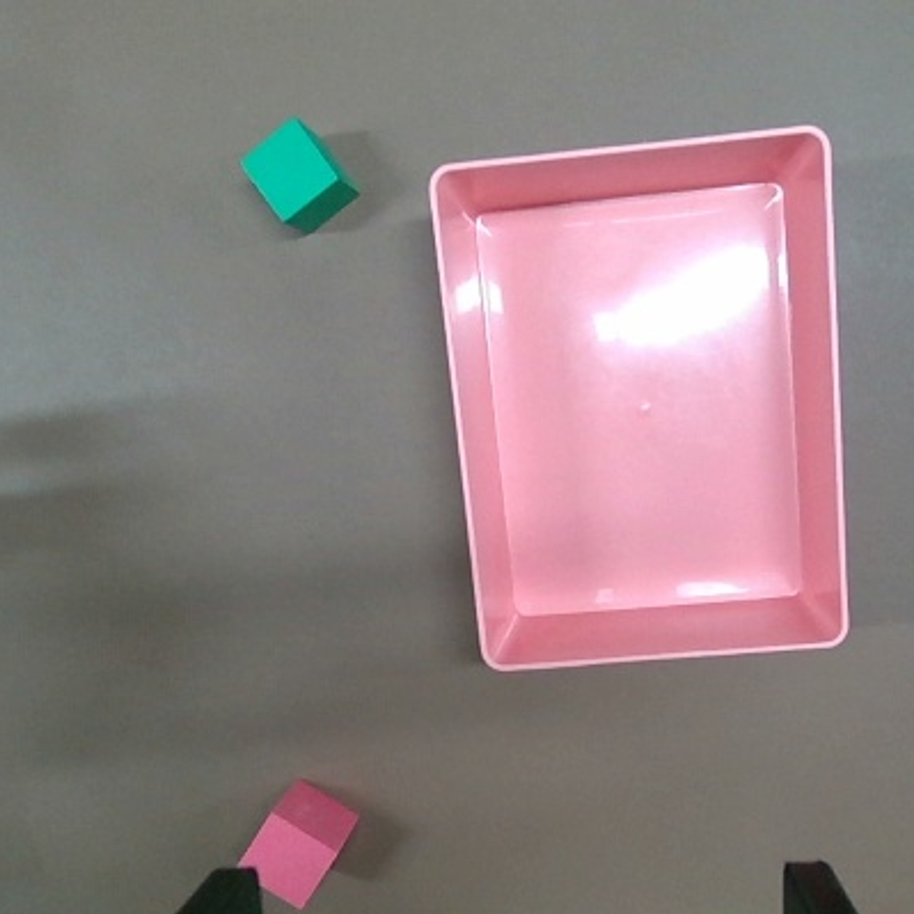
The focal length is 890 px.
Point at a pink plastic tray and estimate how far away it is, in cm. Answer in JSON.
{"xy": [640, 296], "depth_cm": 63.6}
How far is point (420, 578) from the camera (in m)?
0.69
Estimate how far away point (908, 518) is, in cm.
65.6
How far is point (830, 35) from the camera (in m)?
0.59
